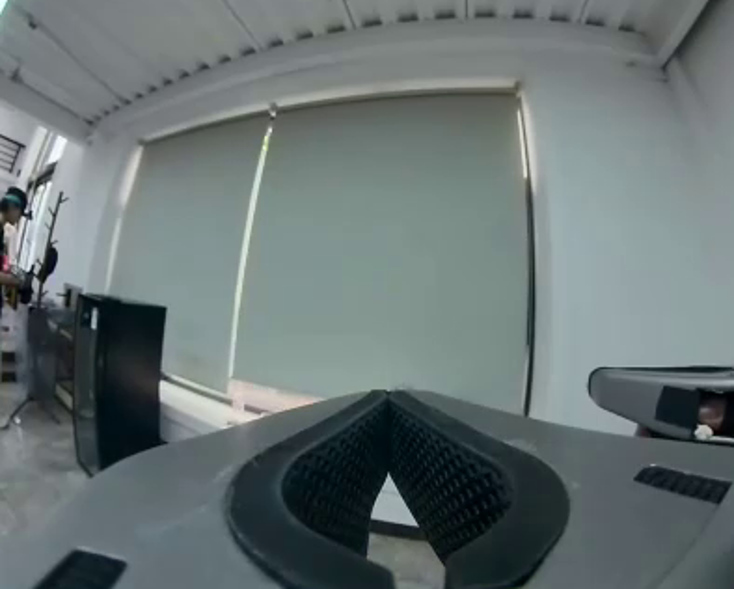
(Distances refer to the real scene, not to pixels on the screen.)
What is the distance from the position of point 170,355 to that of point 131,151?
2.142 meters

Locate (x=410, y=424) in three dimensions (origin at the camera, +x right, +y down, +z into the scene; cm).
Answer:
(1.6, 4.8, 10.0)

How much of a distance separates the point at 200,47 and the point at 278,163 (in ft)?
3.775

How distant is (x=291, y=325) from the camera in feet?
5.386

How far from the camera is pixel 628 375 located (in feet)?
0.394

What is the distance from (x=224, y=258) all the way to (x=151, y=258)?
859mm

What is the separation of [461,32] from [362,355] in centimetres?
195.3

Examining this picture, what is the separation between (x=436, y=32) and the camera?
3.925ft

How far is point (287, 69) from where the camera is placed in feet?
5.010

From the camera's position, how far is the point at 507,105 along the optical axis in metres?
1.351

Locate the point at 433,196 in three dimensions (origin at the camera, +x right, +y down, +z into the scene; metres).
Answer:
(0.365, -0.535, 1.456)

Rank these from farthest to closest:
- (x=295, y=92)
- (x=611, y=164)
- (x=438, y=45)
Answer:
1. (x=295, y=92)
2. (x=438, y=45)
3. (x=611, y=164)

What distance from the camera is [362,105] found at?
1602 mm

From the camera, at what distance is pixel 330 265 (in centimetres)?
159.3

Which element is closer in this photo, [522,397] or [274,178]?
[522,397]

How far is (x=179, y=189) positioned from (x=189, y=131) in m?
0.592

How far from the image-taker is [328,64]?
4.811 feet

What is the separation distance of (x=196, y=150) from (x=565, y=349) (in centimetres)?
289.5

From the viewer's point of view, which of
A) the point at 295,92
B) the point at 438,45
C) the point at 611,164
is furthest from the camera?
the point at 295,92

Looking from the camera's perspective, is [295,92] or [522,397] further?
[295,92]

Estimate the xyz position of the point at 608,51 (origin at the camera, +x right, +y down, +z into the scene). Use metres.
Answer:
(1.433, -1.380, 0.939)

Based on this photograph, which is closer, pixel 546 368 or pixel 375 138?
pixel 546 368

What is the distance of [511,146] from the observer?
4.417ft
